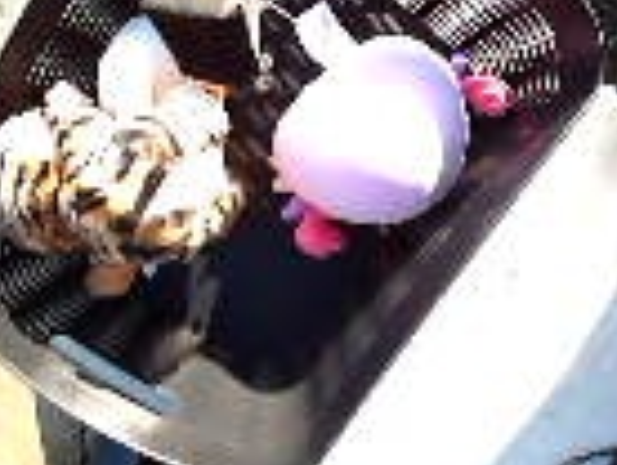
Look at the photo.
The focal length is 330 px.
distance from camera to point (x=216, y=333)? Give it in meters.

0.312 m.

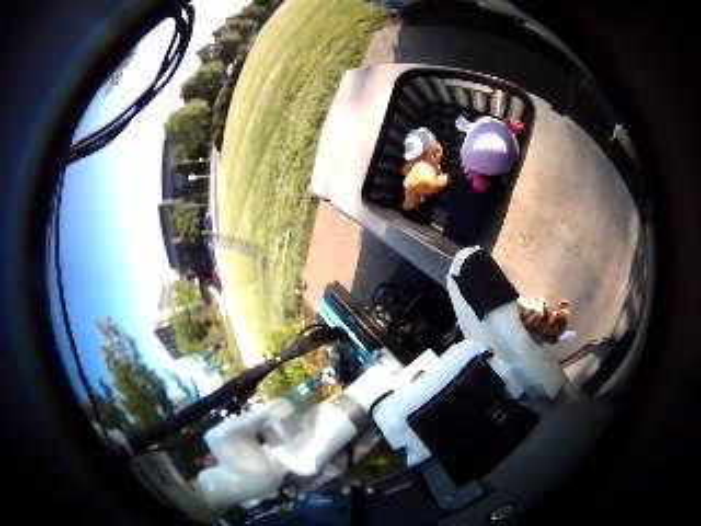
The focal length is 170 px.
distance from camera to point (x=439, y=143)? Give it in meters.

0.340 m.

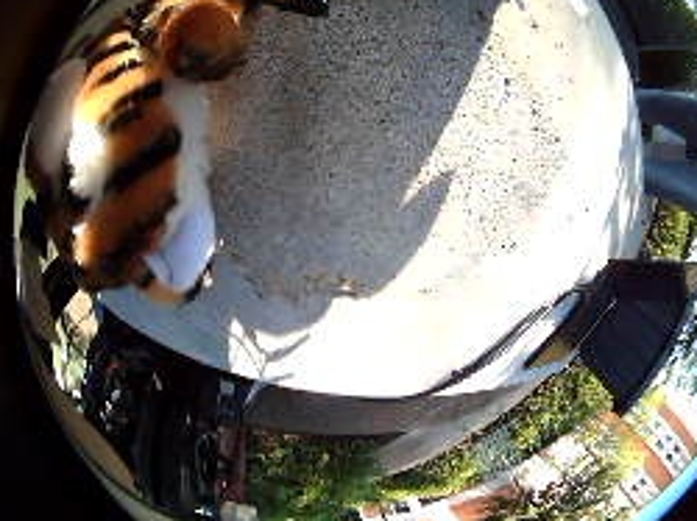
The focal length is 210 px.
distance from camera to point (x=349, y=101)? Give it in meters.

0.072 m.

